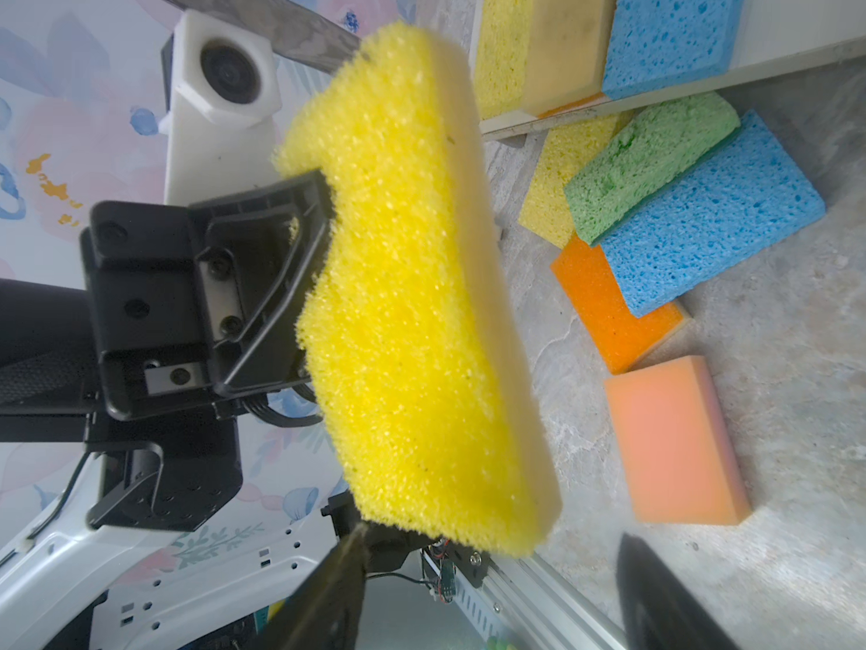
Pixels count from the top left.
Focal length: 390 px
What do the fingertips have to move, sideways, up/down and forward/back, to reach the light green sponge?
11.3 cm right, then 6.7 cm up, then 22.8 cm forward
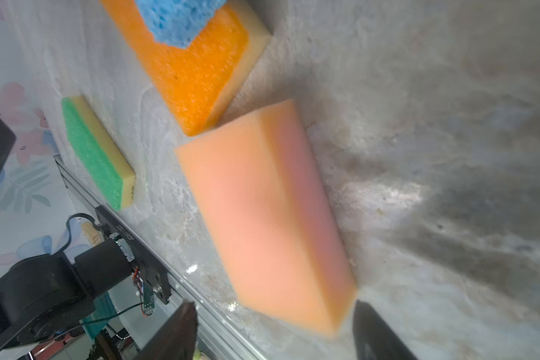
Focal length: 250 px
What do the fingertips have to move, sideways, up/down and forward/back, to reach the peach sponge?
0.3 cm left, then 2.3 cm up, then 3.1 cm forward
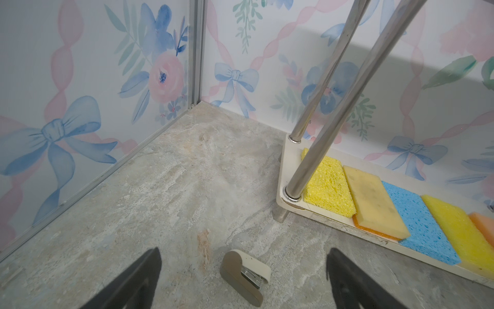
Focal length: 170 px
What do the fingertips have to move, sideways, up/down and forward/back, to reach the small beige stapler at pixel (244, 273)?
0.4 cm right, then 13.3 cm down, then 7.4 cm forward
